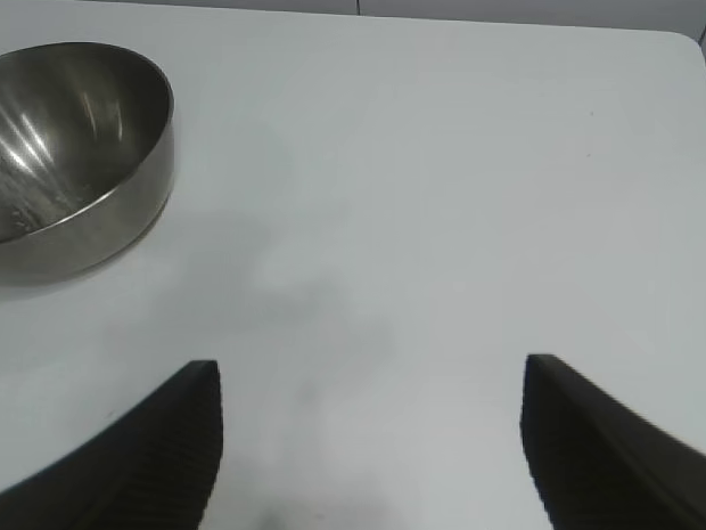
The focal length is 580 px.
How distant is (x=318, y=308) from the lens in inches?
15.00

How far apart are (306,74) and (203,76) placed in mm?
100

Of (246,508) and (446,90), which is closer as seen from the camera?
(246,508)

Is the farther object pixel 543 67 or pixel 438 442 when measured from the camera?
pixel 543 67

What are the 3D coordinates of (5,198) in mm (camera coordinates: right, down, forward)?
(-261, -50, 445)

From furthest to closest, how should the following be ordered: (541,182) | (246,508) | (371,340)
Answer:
(541,182)
(371,340)
(246,508)

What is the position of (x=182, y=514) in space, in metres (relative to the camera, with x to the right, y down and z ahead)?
(-0.029, 0.042, 0.101)

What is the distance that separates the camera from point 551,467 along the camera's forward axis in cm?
10.7

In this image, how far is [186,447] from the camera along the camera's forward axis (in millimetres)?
102

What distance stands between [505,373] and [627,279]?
0.12 meters

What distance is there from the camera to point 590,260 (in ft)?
1.34

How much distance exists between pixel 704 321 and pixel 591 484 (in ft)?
1.11

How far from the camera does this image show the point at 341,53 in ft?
1.95

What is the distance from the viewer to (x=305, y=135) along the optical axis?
1.651ft

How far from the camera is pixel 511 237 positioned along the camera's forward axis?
422 mm

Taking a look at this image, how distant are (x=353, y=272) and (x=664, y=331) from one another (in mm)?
201

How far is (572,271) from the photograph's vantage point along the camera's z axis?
0.40 m

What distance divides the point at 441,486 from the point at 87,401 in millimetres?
202

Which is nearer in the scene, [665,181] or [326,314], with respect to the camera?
[326,314]

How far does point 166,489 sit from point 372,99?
1.600ft

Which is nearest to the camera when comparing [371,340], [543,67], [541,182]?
[371,340]

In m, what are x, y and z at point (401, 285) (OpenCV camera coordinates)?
(0.033, 0.014, 0.394)

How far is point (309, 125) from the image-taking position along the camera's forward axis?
1.680 ft
